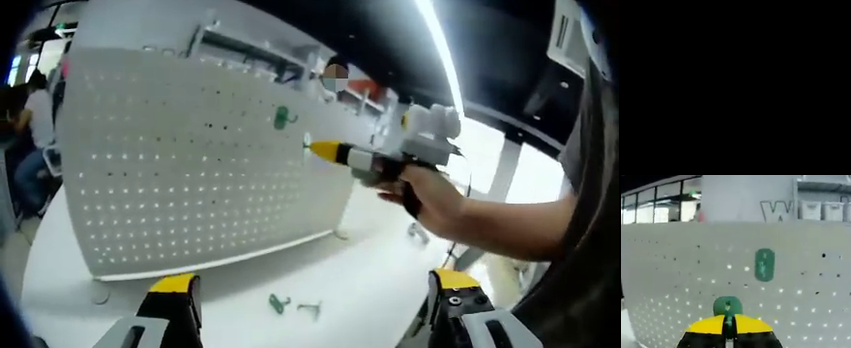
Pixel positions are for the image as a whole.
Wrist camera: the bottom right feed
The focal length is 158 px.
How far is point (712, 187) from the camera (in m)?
2.766
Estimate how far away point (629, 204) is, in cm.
459.3
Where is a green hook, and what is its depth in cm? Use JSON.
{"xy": [728, 306], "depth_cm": 12.2}
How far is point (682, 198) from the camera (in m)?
3.817
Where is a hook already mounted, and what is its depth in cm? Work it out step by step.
Location: (764, 264)
Edges: (754, 264), (774, 264)
Size in the image = 774 - 754 = 20 px
Actual size: about 2.6 cm
Distance from the camera = focal length * actual size / size in the image = 158 * 2.6 / 20 = 20.5 cm
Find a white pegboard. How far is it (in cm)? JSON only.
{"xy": [845, 303], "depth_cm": 16.3}
